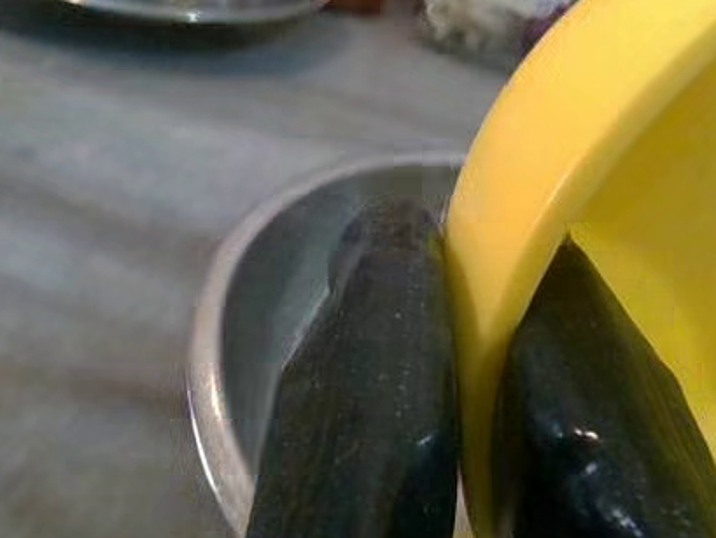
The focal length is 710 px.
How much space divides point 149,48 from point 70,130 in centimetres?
7.1

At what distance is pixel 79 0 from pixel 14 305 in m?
0.135

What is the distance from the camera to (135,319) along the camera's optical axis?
0.145m

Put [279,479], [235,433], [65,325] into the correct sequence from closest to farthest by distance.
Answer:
[279,479] → [235,433] → [65,325]

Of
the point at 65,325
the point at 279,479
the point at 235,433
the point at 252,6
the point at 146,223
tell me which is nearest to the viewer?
the point at 279,479

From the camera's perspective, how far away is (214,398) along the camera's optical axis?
119 millimetres

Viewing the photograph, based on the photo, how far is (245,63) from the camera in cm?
26.4

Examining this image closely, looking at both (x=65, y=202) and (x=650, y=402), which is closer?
(x=650, y=402)

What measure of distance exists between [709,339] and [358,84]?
177 mm

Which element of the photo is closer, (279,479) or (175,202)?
(279,479)

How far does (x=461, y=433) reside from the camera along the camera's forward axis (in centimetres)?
6.3

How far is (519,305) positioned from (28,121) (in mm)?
176

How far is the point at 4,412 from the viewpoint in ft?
0.407

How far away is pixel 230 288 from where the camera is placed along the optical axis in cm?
14.1

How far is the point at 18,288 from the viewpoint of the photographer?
14.7cm

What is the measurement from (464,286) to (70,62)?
20.8 centimetres

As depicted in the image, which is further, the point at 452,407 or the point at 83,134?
the point at 83,134

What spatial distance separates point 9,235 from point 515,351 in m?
0.133

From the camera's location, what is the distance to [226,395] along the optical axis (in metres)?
0.121

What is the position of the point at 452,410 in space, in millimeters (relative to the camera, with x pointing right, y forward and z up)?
(8, 60, -12)

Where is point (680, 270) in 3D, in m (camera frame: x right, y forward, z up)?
(0.054, 0.117, 0.000)

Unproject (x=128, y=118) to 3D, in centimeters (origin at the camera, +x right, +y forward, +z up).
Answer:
(-6.8, 21.3, 4.5)

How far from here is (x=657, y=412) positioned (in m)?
0.059
